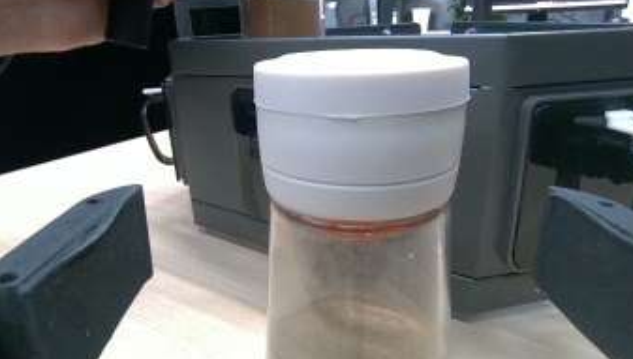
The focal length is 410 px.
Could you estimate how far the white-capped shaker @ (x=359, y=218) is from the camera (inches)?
3.8in

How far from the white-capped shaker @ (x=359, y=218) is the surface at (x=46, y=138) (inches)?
58.1in

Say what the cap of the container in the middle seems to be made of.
It seems to be made of smooth plastic.

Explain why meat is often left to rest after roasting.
Resting helps the meat hold on to its juices when it is cut.

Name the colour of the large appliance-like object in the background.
Dark grey

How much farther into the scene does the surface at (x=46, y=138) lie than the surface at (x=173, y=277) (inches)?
40.2in

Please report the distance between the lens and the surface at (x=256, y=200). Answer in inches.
10.4in

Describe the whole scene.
A clear container with a pale cap stands between two dark gripper fingers, with some powdery or grainy contents visible inside. Behind it, a dark grey appliance-like object sits on a light wood-look table. Part of a hand is visible at the top left, and the background looks like an office.

